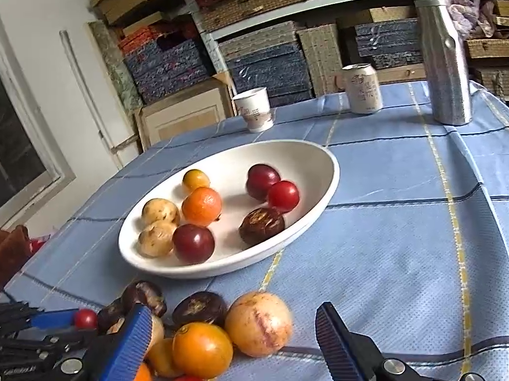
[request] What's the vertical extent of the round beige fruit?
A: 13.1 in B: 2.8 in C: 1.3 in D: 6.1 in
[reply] C
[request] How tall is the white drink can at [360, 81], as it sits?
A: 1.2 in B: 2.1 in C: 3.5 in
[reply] C
